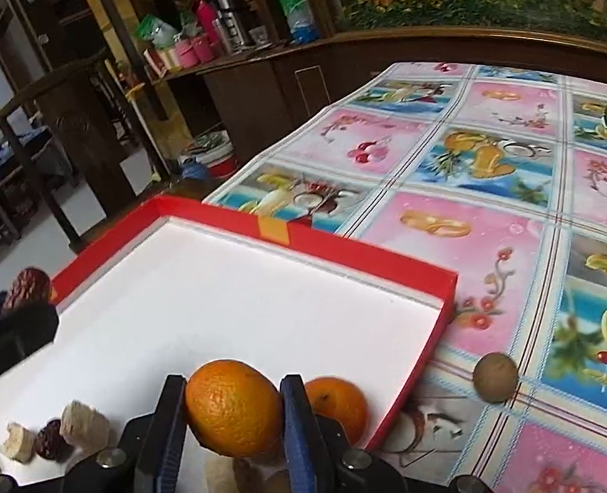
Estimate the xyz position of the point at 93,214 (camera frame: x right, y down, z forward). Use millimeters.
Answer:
(-1521, -272, 2512)

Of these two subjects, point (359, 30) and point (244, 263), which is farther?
point (359, 30)

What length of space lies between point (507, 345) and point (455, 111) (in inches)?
13.01

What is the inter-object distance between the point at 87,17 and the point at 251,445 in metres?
5.214

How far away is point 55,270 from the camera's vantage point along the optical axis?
2.007m

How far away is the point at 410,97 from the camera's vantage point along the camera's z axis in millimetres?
474

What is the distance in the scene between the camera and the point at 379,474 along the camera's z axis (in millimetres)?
70

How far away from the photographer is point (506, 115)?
388 mm

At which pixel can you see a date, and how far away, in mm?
[27,286], 116 mm

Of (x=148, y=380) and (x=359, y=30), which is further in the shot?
(x=359, y=30)

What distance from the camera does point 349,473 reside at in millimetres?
71

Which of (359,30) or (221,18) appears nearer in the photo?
(359,30)

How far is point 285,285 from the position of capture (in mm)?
236

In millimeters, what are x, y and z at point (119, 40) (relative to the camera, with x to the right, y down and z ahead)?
(-982, -1233, 1803)

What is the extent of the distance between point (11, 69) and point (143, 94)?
3203 millimetres

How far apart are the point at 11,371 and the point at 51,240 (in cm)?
274.5

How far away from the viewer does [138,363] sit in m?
0.205

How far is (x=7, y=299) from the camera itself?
11.3cm

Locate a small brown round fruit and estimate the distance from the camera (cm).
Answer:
[495, 377], 14.4 cm

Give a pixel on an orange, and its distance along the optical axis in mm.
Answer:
[232,407], 94 mm
